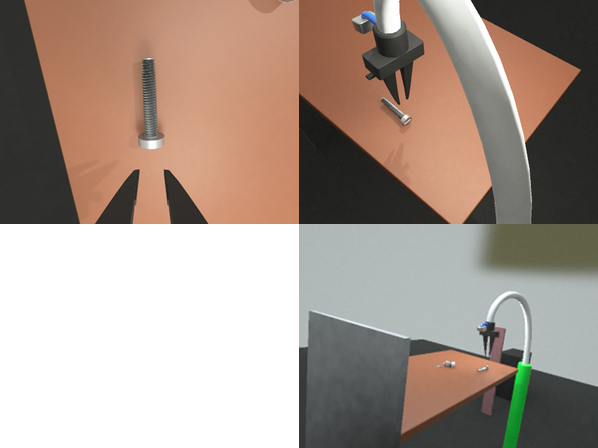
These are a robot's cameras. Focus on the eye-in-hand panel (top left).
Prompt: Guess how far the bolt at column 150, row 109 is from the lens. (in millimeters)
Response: 226 mm

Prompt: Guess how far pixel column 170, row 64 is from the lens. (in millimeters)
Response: 232 mm

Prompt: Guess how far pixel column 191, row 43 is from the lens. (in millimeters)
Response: 226 mm

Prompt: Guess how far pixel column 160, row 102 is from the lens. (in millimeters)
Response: 244 mm

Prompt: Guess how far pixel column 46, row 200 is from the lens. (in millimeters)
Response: 1412 mm

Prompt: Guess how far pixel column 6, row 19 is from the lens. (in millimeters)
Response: 1136 mm

